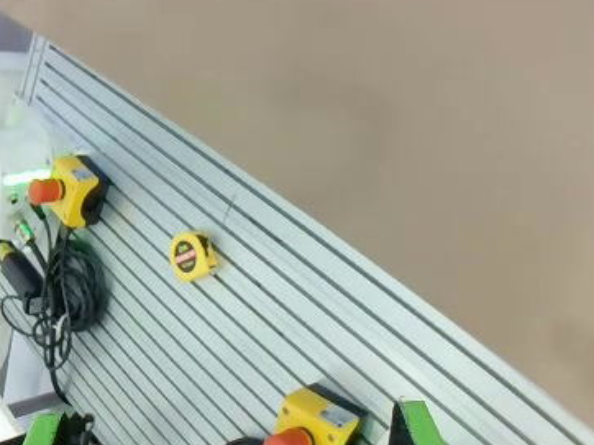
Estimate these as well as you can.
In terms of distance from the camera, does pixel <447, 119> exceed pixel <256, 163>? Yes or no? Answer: No.
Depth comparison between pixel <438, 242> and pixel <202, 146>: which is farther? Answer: Pixel <202, 146>.
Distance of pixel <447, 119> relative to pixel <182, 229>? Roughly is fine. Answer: 17 in.
